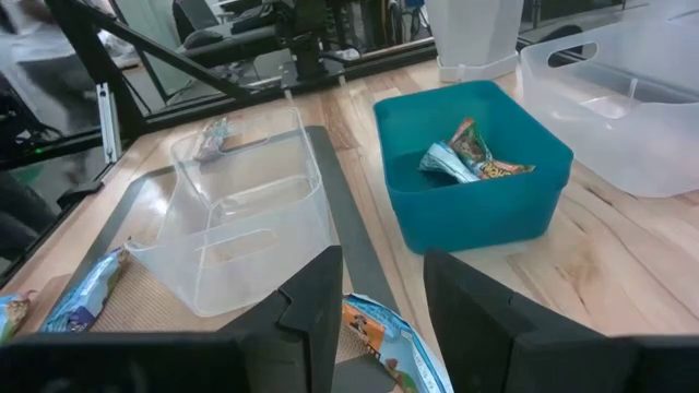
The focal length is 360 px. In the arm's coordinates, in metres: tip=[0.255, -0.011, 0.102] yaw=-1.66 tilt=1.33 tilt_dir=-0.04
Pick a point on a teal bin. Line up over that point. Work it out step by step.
Teal bin: at (454, 216)
Where the gripper would land: below the image
Gap right in the image ≈ 0.047 m
Gap up in the image ≈ 0.121 m
Image right, in the arm's axes = (cos(yaw), sin(yaw)) = (cos(-1.66), sin(-1.66)) = (-0.089, -0.996)
Image up, in the arm's axes = (-sin(yaw), cos(yaw)) = (0.996, -0.089)
Move = gap right × image right + gap up × image up = 0.047 × (-0.089, -0.996) + 0.121 × (0.996, -0.089) = (0.116, -0.058) m
New position = tip + move = (0.255, -0.011) + (0.116, -0.058) = (0.371, -0.069) m
Distance to move = √(0.116² + (-0.058)²) = 0.130 m
Lined up before moving (within 0.02 m)? 0.130 ≥ 0.02, so no
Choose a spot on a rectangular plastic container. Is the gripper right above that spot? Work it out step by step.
Rectangular plastic container: at (615, 102)
Where the gripper would land: below the image
Gap right in the image ≈ 0.270 m
Gap up in the image ≈ 0.308 m
Image right, in the arm's axes = (cos(yaw), sin(yaw)) = (cos(-1.66), sin(-1.66)) = (-0.089, -0.996)
Image up, in the arm's axes = (-sin(yaw), cos(yaw)) = (0.996, -0.089)
Move = gap right × image right + gap up × image up = 0.270 × (-0.089, -0.996) + 0.308 × (0.996, -0.089) = (0.283, -0.296) m
New position = tip + move = (0.255, -0.011) + (0.283, -0.296) = (0.538, -0.307) m
Distance to move = √(0.283² + (-0.296)²) = 0.410 m
Lined up (within 0.02 m)? 0.410 ≥ 0.02, so no
